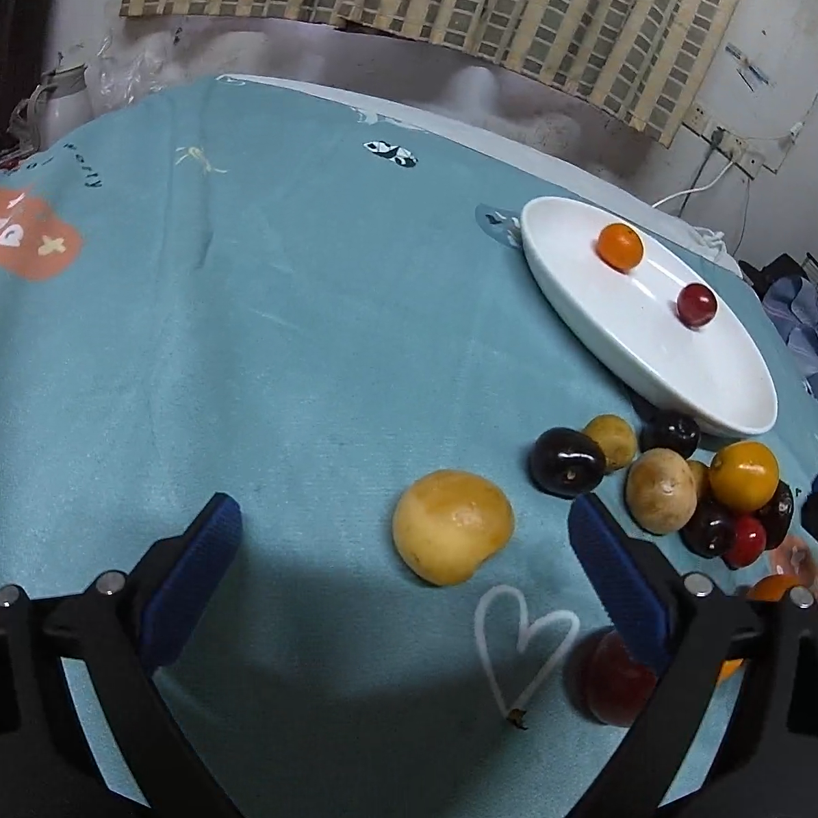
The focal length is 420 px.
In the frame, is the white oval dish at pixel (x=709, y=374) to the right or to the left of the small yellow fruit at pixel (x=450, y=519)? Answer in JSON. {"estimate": "right"}
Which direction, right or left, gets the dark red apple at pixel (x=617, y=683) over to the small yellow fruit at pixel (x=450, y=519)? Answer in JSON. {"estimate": "left"}
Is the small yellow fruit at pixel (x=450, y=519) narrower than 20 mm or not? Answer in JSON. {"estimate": false}
